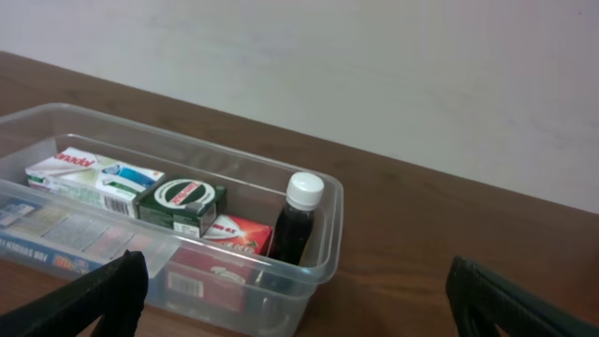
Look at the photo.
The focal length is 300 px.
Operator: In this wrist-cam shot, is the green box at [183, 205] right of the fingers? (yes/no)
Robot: No.
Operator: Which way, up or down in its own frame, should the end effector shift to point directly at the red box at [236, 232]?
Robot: Down.
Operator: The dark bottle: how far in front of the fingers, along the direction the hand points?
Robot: 0.143 m.
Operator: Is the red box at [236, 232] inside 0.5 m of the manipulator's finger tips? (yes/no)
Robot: Yes.
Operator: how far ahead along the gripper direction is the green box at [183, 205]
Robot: 0.165 m.
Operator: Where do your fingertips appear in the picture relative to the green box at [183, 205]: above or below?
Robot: Below.
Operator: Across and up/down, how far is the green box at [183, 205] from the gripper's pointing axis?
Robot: Left: 0.104 m, down: 0.076 m.
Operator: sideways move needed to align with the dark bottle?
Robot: Left: 0.003 m.
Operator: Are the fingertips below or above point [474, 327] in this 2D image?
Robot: Above.
